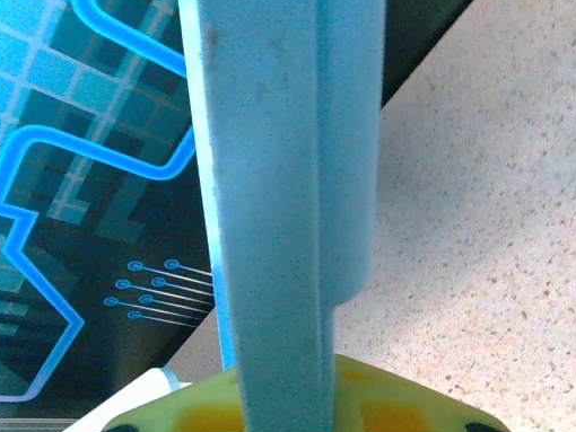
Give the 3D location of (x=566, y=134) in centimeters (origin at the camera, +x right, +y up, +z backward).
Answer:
(19.3, 5.6, -30.2)

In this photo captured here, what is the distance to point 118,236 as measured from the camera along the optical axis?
49.5 centimetres

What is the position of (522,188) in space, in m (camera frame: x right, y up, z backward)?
(0.169, 0.020, -0.315)

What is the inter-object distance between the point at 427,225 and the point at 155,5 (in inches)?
11.10

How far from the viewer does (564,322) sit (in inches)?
10.67

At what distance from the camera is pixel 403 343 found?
356 mm

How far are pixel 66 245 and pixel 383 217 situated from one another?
34.2 centimetres

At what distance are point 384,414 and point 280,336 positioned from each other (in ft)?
0.10

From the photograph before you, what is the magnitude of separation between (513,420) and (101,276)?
45.2 centimetres

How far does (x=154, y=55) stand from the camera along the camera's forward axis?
1.217 ft

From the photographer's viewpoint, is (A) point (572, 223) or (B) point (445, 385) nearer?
(A) point (572, 223)

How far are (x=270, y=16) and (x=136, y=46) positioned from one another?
14.43 inches

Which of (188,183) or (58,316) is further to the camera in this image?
(58,316)

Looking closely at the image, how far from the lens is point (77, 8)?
332 millimetres

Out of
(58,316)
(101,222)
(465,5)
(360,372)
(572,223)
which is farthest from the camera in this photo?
(58,316)

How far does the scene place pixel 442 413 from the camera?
0.214 feet

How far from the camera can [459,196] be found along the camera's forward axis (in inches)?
13.97

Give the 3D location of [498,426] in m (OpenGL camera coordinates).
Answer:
(0.030, -0.030, -0.062)

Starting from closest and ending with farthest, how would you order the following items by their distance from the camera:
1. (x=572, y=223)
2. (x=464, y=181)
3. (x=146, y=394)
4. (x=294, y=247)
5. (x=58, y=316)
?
(x=294, y=247) < (x=572, y=223) < (x=146, y=394) < (x=464, y=181) < (x=58, y=316)

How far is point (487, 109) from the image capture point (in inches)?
14.03

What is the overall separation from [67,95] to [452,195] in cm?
33.4

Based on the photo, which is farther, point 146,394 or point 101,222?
point 101,222

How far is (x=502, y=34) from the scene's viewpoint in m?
0.36
